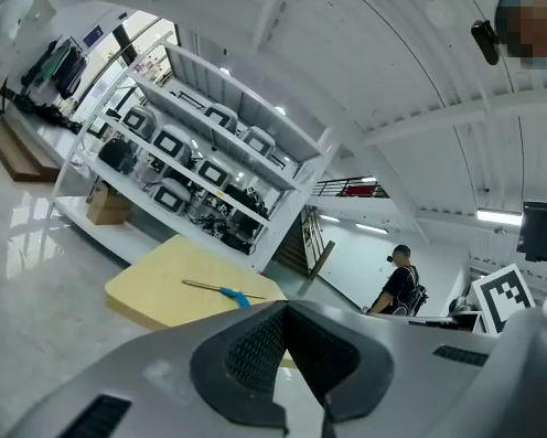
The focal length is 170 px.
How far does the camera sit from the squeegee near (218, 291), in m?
0.51
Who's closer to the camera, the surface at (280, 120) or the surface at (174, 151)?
surface at (174, 151)
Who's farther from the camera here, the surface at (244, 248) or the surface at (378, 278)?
surface at (378, 278)
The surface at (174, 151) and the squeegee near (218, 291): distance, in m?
1.23
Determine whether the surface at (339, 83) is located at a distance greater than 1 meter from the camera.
Yes
